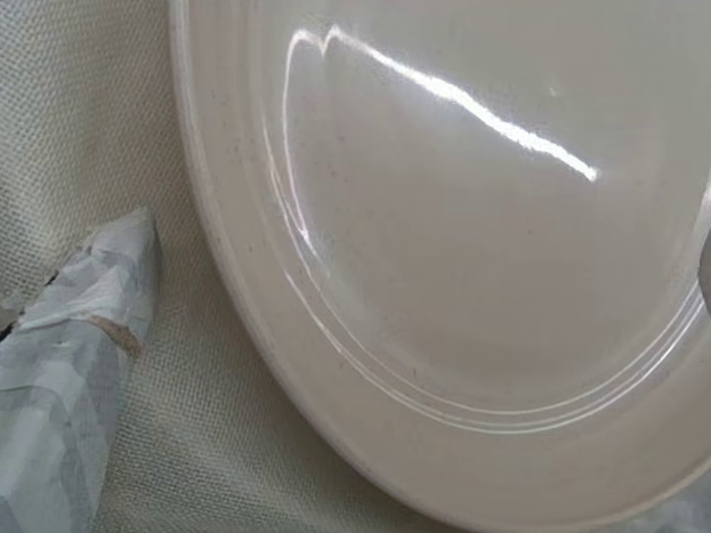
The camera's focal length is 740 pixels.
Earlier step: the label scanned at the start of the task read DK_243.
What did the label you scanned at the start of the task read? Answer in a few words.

It read DK_243

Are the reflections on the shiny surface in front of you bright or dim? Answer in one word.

Bright

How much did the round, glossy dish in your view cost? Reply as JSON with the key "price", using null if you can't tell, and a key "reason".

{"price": null, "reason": "can't tell the cost from a photo"}

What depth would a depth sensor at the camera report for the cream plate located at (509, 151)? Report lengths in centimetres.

About 16.2 cm.

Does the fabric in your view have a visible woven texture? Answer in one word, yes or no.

Yes

